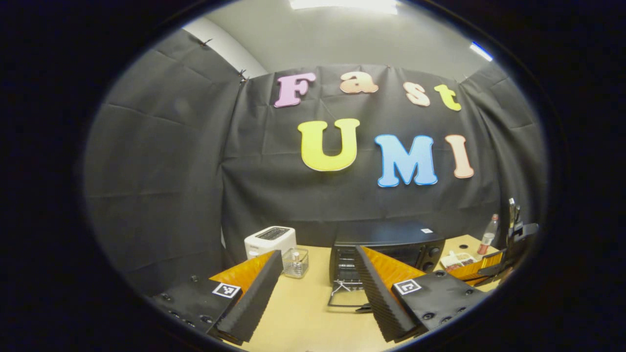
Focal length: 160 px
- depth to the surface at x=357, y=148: 818 mm
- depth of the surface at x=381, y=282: 73 mm
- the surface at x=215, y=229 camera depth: 757 mm
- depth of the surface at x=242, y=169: 880 mm
